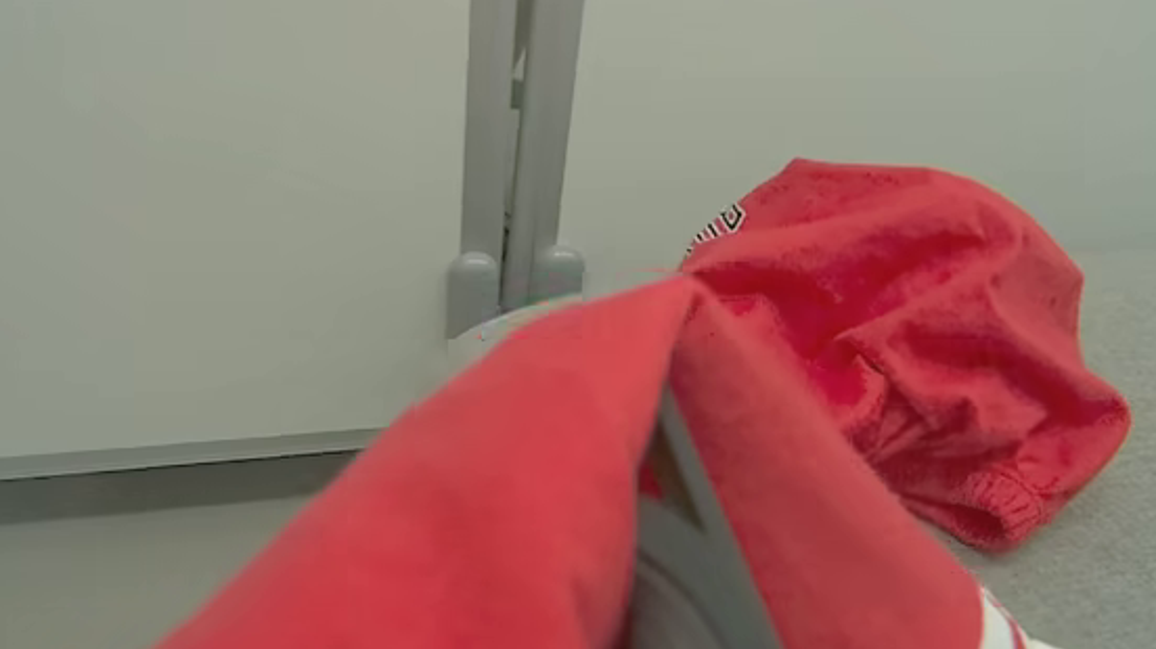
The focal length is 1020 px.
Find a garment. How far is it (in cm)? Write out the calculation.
Position in the image: (888, 271)
Opposite edges: (786, 169), (1083, 482)
Apparent span = √((1083 − 786)² + (482 − 169)²) = 431 px
Real span ≈ 15.3 cm
Depth = focal length × real span / apparent span = 1020 × 15.3 / 431 = 36.2 cm
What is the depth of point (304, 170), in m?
0.741
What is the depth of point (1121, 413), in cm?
35.3
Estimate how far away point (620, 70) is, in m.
0.761
